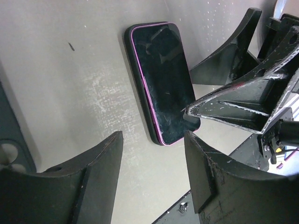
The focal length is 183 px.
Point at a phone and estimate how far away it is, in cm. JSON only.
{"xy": [163, 79], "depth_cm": 22.7}
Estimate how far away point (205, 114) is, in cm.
20.0
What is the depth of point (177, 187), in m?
0.270
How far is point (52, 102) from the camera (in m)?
0.170
